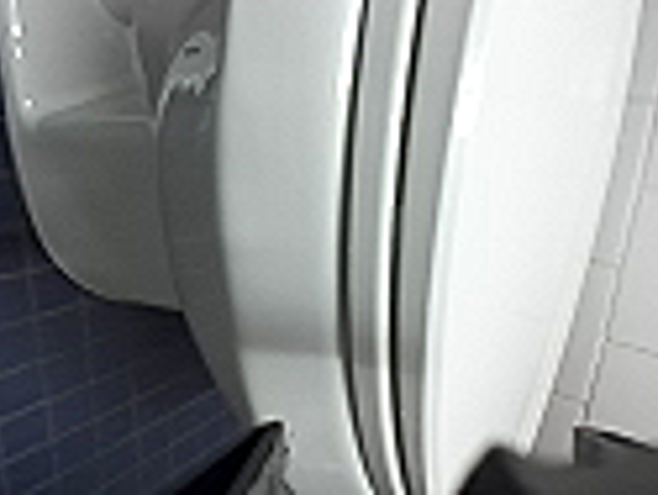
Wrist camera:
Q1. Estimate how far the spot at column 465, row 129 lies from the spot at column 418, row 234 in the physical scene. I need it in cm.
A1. Looks like 3.8 centimetres.

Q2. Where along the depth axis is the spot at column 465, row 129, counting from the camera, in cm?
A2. It's about 15.5 centimetres away.

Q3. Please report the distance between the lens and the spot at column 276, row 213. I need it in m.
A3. Roughly 0.182 metres.

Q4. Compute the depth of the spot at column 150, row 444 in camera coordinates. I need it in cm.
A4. It's 66.1 centimetres away.

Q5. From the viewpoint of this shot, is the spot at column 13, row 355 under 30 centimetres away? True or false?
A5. false

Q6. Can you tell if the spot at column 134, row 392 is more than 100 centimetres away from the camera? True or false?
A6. false

